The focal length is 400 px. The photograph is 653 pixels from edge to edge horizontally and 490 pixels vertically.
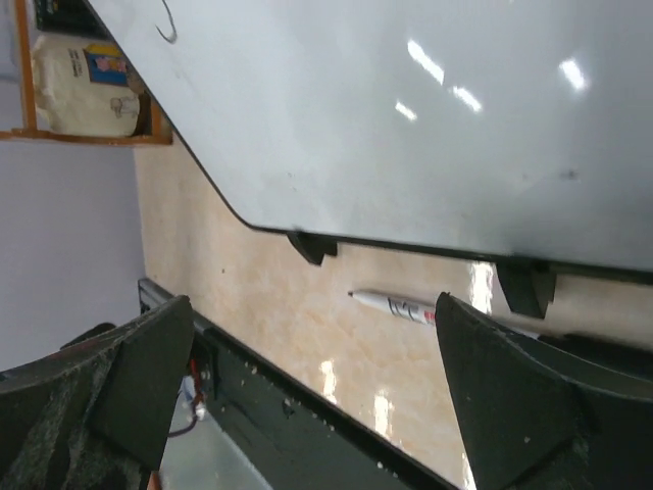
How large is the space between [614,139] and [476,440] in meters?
0.09

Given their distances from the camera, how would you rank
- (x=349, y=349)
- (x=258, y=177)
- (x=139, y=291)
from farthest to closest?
(x=139, y=291)
(x=349, y=349)
(x=258, y=177)

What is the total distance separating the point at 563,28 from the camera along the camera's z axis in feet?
0.31

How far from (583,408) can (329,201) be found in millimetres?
163

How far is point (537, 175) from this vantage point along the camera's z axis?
120 millimetres

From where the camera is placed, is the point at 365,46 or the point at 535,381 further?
the point at 365,46

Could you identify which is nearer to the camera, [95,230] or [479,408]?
[479,408]

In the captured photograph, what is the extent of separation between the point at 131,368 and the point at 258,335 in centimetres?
31.5

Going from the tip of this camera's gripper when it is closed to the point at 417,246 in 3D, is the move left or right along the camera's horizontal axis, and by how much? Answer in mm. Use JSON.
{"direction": "right", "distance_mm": 47}

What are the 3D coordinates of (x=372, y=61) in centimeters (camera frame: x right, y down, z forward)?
(1.6, -6.3, 13.4)

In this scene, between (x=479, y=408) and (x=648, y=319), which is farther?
(x=648, y=319)

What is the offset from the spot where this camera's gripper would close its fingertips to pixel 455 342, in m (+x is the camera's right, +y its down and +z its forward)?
(0.046, 0.011, -0.019)

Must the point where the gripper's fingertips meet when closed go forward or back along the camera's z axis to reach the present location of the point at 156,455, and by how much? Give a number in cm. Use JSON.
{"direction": "back", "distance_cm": 3.5}

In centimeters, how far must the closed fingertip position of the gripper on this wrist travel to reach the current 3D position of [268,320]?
24.6

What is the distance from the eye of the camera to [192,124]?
0.27 m

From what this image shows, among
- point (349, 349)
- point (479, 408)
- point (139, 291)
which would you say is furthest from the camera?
point (139, 291)

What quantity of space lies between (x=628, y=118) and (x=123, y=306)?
2.872 ft

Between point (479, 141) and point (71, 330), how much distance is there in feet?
2.78

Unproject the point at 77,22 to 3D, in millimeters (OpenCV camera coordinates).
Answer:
(-248, -224, 393)

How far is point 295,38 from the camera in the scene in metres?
0.15

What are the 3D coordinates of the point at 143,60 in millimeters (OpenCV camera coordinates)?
(-118, -121, 256)

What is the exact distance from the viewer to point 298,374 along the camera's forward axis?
352 mm

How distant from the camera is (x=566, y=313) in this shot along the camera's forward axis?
17.0 cm

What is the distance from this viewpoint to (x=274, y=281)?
14.42 inches

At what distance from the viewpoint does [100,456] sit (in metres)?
0.09

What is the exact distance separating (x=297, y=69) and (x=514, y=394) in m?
0.14

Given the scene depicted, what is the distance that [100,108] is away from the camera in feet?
1.71
